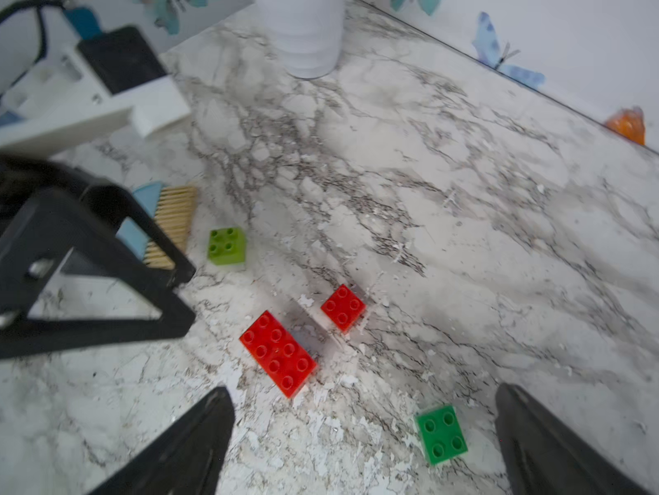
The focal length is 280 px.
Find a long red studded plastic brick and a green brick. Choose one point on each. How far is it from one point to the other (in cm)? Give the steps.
Long red studded plastic brick: pixel (272, 346), depth ≈ 22.9 cm
Green brick: pixel (440, 428), depth ≈ 21.8 cm
Offset across the image ≈ 14.7 cm
Depth offset = 22.9 − 21.8 = 1.1 cm
Straight-line distance = √(offset across the image² + depth offset²) = √(14.7² + 1.1²) = 14.7 cm
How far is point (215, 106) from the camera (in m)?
0.408
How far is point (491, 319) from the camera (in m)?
0.276
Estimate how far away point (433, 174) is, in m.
0.352
